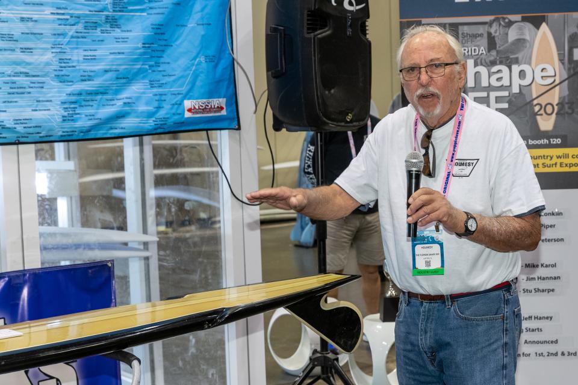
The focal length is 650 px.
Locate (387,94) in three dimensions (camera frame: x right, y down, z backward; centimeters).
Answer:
(121, -120, -796)

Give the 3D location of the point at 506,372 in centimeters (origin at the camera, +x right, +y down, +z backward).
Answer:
(63, 52, -188)

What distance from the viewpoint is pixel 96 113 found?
100 inches

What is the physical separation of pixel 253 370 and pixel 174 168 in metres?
1.01

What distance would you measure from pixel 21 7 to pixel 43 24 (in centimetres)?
10

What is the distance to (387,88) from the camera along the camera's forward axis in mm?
7945

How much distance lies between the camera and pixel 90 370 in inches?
86.3

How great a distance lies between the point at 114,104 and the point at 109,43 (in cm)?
24

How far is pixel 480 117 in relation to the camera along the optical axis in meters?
1.93

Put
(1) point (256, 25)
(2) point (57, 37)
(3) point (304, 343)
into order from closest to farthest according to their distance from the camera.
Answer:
(2) point (57, 37), (3) point (304, 343), (1) point (256, 25)

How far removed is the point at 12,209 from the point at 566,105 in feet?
8.58

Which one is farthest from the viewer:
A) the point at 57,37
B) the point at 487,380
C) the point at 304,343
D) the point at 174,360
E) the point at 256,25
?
the point at 256,25

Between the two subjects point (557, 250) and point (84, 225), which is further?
point (557, 250)

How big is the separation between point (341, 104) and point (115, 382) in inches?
54.9

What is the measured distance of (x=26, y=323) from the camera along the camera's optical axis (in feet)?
6.06

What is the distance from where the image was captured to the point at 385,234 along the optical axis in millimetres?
2039

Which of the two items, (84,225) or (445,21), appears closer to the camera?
(84,225)

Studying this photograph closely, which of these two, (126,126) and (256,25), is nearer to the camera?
(126,126)

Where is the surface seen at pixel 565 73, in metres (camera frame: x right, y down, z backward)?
(1.38, -0.60, -3.23)

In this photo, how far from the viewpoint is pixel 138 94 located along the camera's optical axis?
104 inches

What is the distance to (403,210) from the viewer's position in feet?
6.42

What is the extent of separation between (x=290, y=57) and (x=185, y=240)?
944 millimetres

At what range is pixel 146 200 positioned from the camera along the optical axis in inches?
112
